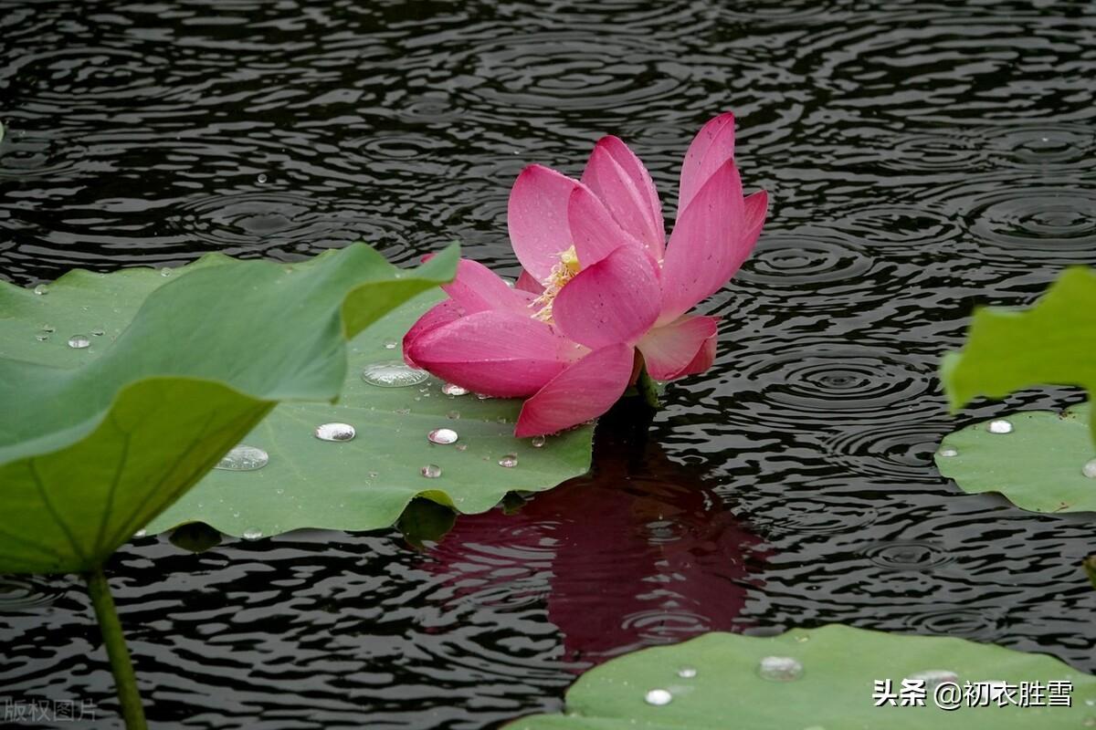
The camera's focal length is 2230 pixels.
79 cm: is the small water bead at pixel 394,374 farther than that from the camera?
yes
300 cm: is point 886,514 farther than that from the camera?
no
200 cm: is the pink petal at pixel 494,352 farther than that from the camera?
no
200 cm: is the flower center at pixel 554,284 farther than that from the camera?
no
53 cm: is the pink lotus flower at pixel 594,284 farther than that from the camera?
yes
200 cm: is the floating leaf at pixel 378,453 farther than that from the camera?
no
